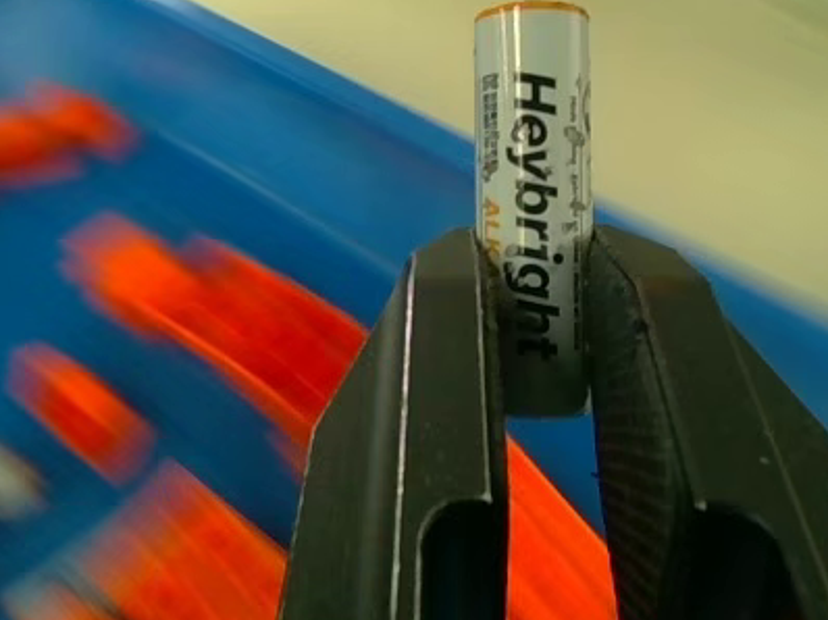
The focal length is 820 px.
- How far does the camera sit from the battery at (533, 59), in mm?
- Its depth is about 90mm.
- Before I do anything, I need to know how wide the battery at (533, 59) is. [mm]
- 12mm or so.
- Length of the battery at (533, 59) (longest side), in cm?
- About 4cm, I think.
